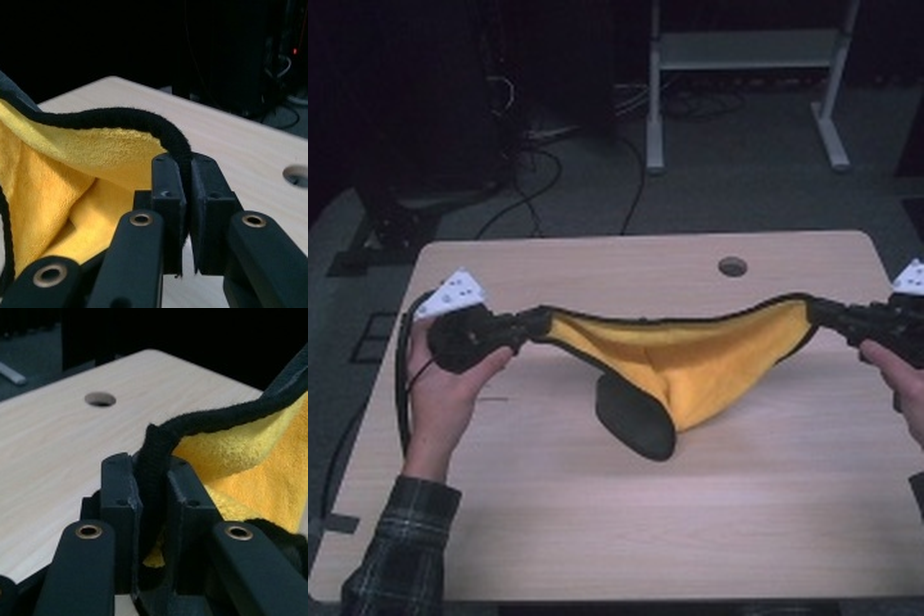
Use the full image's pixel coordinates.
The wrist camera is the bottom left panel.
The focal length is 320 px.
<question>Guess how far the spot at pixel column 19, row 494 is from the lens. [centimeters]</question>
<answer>32.2</answer>
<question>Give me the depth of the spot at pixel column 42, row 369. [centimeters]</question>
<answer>202.5</answer>
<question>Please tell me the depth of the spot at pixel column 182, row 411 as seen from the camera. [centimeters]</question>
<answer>50.7</answer>
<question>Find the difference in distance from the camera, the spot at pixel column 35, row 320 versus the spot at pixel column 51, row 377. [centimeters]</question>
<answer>52.6</answer>
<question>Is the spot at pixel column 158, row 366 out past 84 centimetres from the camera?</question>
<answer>nope</answer>
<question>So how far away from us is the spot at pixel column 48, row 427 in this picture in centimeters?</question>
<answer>41.9</answer>
